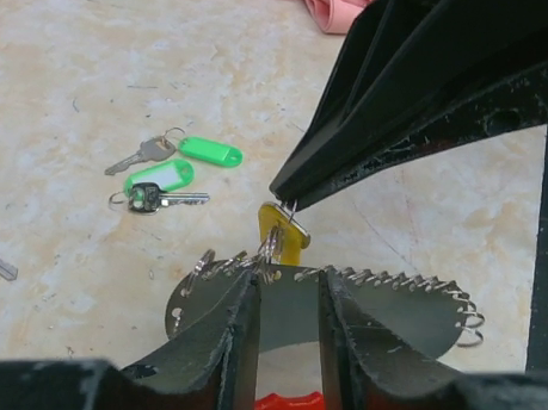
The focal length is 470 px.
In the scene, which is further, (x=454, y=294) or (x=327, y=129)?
(x=454, y=294)

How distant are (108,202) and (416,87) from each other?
238 millimetres

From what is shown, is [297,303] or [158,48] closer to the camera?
[297,303]

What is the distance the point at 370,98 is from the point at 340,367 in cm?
8.5

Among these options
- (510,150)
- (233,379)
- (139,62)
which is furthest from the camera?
(139,62)

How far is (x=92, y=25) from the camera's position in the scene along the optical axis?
45.6 cm

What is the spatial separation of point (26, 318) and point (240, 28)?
0.344 m

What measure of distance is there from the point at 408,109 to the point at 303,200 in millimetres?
50

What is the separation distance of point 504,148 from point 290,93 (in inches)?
7.38

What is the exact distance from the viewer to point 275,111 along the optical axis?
39.3cm

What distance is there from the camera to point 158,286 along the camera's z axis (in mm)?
274

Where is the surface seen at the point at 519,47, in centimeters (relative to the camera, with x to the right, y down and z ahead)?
(6.0, -3.9, 11.3)

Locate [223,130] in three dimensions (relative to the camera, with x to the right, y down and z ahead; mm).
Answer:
(-39, -58, 371)

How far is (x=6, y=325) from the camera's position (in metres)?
0.250

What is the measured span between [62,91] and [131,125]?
2.86 inches

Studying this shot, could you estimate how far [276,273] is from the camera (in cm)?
17.3

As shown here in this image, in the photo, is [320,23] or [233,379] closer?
[233,379]

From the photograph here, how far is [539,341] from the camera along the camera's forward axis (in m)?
0.288

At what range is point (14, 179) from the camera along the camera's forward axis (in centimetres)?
31.9

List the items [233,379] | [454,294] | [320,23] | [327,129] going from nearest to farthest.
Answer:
[233,379], [327,129], [454,294], [320,23]

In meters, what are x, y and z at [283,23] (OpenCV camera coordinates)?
(0.010, -0.189, 0.491)

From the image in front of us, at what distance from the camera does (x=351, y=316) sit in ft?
0.336

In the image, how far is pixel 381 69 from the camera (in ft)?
0.512
